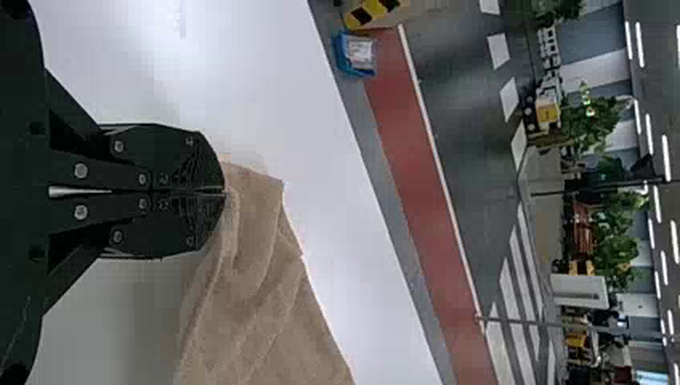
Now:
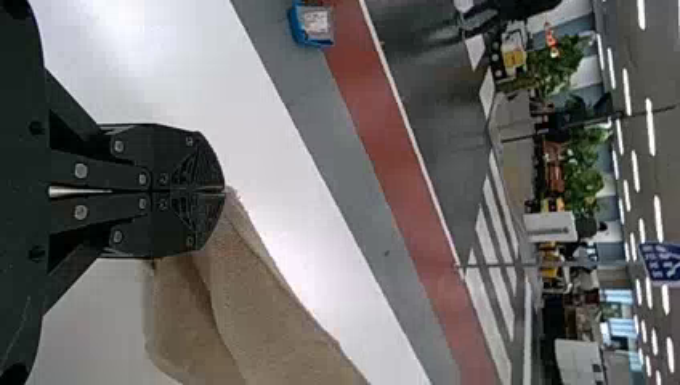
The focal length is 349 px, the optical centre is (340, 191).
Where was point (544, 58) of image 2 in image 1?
[579, 116]
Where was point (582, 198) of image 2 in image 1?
[615, 264]
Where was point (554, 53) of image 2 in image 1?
[589, 112]
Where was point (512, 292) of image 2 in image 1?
[534, 355]
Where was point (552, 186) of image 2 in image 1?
[581, 249]
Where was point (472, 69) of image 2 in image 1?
[505, 120]
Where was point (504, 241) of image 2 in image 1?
[528, 298]
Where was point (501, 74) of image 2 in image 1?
[533, 128]
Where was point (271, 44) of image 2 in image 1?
hidden
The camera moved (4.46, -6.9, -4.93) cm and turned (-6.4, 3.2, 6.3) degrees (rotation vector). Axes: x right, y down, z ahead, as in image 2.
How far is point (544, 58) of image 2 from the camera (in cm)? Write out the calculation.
Same point in image 1: (579, 116)
Lens distortion: small
With the camera's turn undone = (579, 116) rotated by (6.4, -3.2, -6.3) degrees = (547, 52)
Parallax in y = 52 - 58 = -6 px, too small to triangulate
Depth ~ 783.0 cm
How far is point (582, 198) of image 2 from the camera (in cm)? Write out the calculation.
Same point in image 1: (615, 264)
Lens distortion: small
With the camera's turn undone = (615, 264) rotated by (6.4, -3.2, -6.3) degrees = (586, 194)
Parallax in x = 586 - 582 = 4 px, too small to triangulate
Depth ~ 899.0 cm
